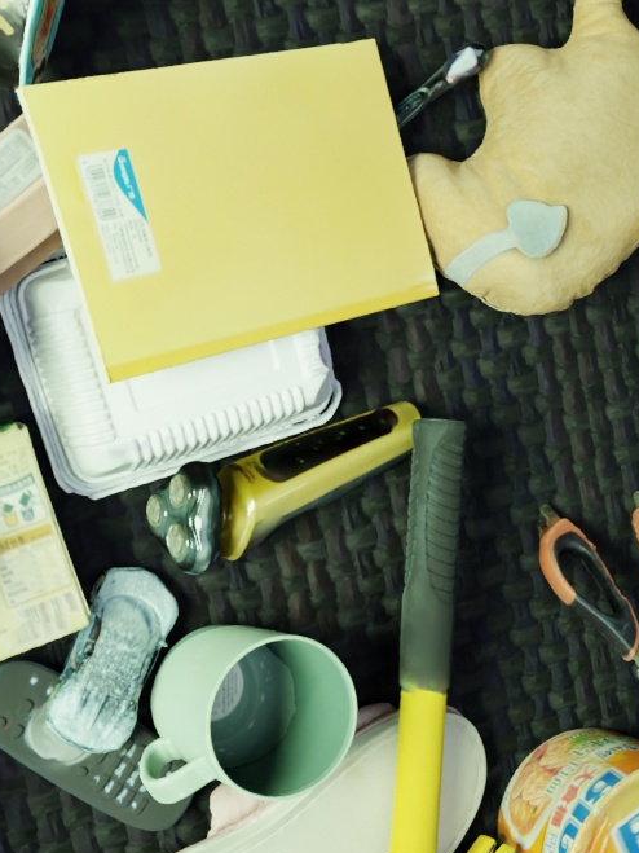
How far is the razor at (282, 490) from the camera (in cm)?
67.0
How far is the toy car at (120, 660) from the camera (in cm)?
64.8
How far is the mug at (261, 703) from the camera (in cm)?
63.5
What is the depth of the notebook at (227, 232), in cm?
60.7
